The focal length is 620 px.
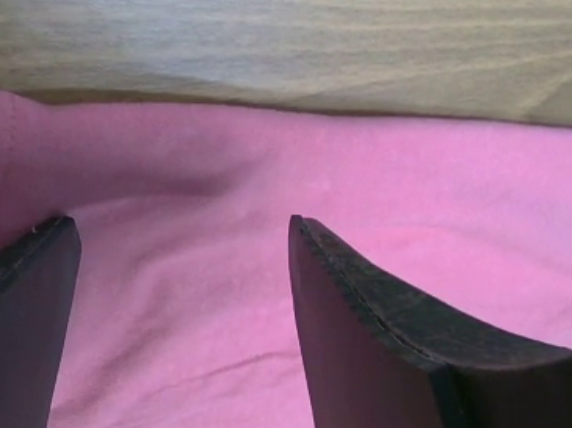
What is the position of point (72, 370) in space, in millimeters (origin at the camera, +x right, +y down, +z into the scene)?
(-61, 45, 174)

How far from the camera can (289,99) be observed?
6.87 inches

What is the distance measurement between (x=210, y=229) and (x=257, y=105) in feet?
0.126

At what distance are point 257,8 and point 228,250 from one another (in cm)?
7.2

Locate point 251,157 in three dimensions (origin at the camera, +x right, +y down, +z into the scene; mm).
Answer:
(-10, -16, 172)

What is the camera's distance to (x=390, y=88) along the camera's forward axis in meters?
0.197

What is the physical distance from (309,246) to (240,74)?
6.0cm

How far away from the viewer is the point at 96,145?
14.1 centimetres

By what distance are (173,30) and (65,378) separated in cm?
10.3

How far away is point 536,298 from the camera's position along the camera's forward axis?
318 mm

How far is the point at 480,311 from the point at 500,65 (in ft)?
0.381

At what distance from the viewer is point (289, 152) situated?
180mm

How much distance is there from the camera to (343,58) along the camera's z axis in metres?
0.180

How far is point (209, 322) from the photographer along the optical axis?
0.197m

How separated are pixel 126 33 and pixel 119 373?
0.104 m

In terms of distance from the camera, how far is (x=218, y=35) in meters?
0.151

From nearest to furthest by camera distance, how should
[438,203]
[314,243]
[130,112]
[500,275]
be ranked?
1. [314,243]
2. [130,112]
3. [438,203]
4. [500,275]

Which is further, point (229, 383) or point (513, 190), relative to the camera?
point (513, 190)

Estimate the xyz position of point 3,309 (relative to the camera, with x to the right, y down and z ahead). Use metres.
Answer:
(-0.044, 0.015, 0.092)

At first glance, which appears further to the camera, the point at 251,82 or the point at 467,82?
the point at 467,82

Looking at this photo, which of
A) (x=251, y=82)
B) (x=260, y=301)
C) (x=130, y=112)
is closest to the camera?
(x=130, y=112)

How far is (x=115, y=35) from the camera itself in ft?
0.440

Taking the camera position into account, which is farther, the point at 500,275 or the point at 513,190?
the point at 500,275
